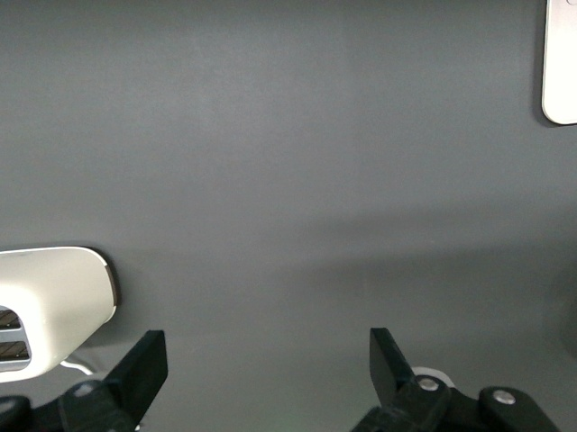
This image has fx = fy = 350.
Depth reading at the tray at x=560, y=64? No need to be exact. Tell me briefly. -> Estimated at 0.48 metres.
What is the distance between the camera and point x=377, y=22? No need to be exact. Tell me briefly. -> About 0.48 metres.
How far off is point x=246, y=292 from whoever took this picture? No need to be exact. Tell me briefly. -> Roughly 0.57 metres from the viewpoint.
Judge whether point x=389, y=214 lies more than 0.3 metres away from the camera. Return a boolean. -> true
Please report the distance between the lens and point x=300, y=38. No need to be exact. Tell me briefly. -> Somewhere near 0.48 metres.
